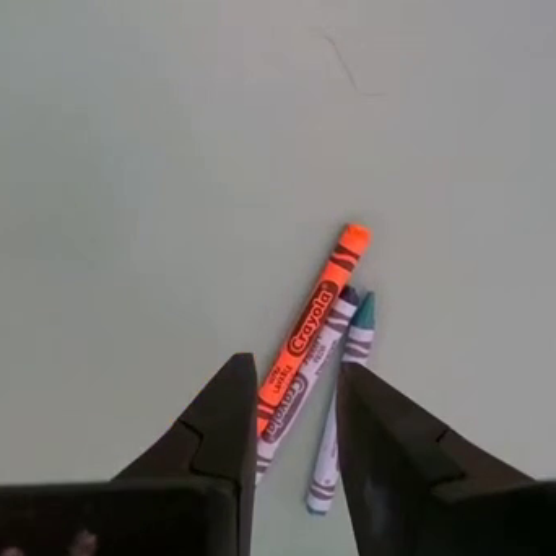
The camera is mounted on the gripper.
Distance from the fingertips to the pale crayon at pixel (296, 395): 0.09m.
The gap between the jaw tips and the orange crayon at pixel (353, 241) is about 0.09m.
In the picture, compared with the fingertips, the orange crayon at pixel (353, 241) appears higher.
